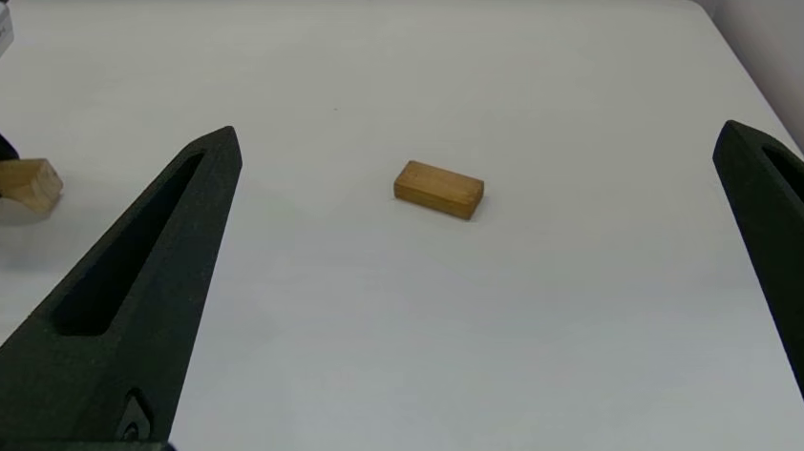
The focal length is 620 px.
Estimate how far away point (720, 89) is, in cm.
55.8
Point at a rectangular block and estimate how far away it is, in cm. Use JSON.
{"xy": [436, 188], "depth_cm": 43.7}
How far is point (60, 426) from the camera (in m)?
0.064
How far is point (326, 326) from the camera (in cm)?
36.4
